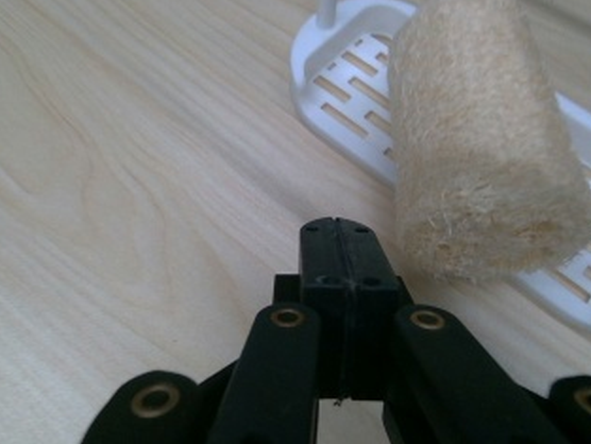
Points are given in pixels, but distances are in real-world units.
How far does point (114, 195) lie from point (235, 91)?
0.064 m

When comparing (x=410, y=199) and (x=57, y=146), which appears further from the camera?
(x=57, y=146)

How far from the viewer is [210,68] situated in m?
0.174

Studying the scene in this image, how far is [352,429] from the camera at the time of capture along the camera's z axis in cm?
11.2

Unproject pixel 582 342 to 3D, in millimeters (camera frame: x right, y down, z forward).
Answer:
(93, 39, 133)

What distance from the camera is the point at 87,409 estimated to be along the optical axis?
0.124m

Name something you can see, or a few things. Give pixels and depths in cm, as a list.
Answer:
- pale matt wood-grain worktop (82, 184): 15.3 cm

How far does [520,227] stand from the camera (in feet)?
0.338

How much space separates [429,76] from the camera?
0.392ft

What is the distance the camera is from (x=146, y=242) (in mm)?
144

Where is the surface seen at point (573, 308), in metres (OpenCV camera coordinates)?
(0.090, 0.028, 0.133)

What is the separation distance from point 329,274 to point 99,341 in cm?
9.2

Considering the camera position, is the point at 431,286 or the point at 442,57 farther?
the point at 431,286

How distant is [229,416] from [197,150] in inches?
4.88

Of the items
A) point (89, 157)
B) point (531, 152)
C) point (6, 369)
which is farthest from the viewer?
point (89, 157)

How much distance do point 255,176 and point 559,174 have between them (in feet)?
0.316

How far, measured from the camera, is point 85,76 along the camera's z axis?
172mm

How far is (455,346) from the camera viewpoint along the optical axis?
0.207ft
